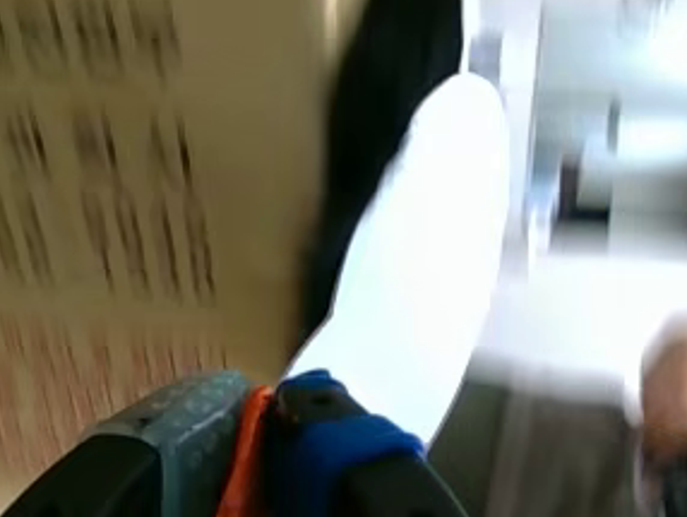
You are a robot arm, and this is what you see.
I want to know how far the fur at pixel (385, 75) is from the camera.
137 millimetres
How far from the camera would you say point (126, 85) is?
124 millimetres
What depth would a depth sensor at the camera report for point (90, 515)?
83 millimetres
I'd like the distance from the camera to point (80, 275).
146 millimetres
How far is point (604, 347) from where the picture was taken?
2487 millimetres
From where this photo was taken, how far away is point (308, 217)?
131 millimetres
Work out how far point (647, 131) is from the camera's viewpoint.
2698 millimetres
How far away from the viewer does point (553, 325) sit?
2513 millimetres
